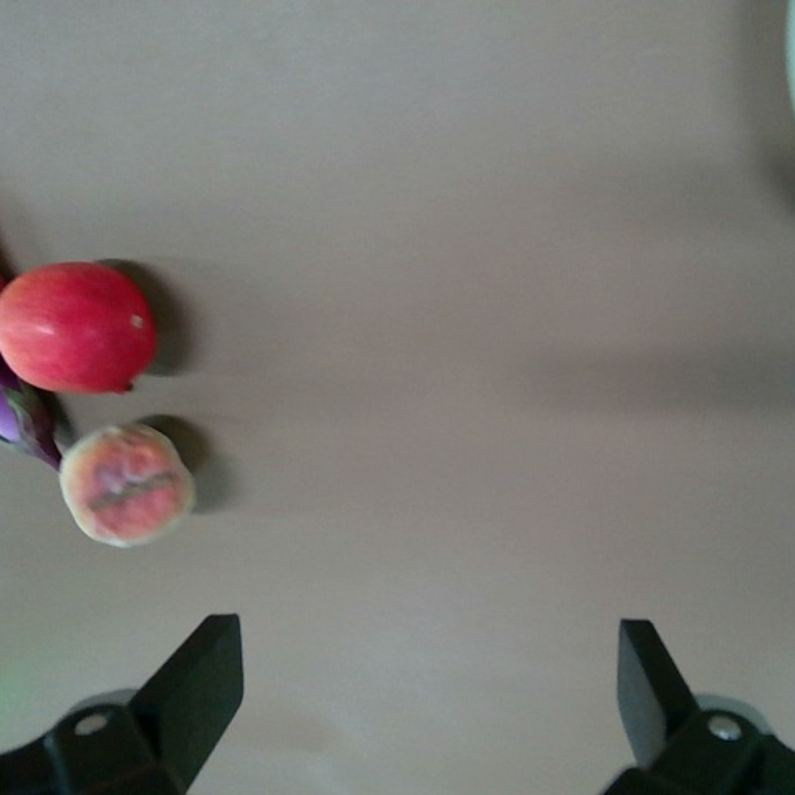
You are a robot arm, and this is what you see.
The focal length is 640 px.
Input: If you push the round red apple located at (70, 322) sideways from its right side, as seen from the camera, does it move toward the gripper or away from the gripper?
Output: away from the gripper
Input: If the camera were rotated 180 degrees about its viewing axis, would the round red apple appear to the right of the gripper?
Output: yes
